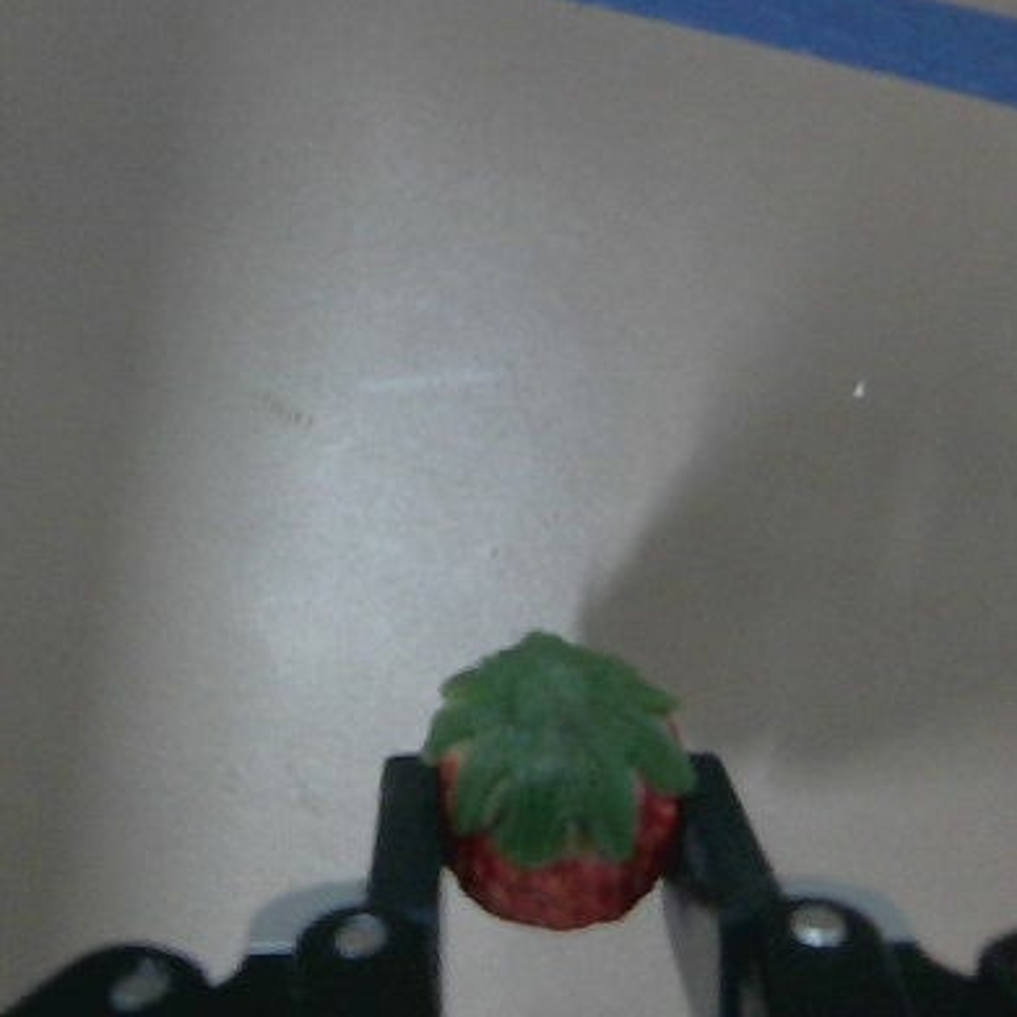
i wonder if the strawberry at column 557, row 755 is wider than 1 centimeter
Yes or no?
Yes
